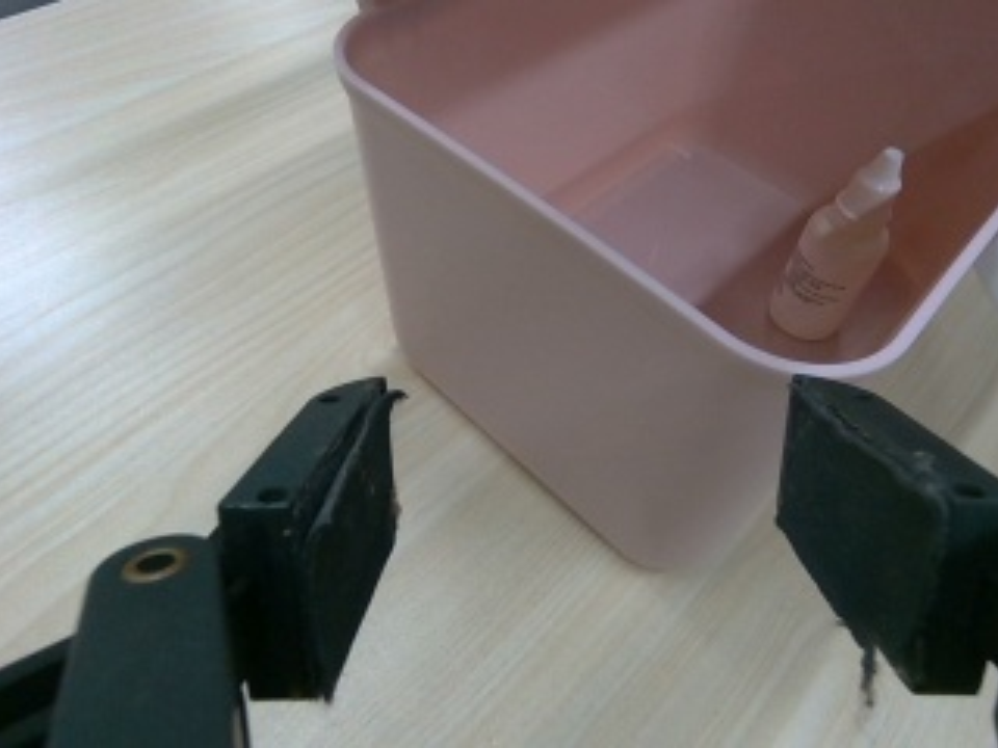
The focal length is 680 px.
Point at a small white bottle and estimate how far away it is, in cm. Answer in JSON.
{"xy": [831, 266], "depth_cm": 26.1}
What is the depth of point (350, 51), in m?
0.183
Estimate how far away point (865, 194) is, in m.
0.240
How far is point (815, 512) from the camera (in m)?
0.091
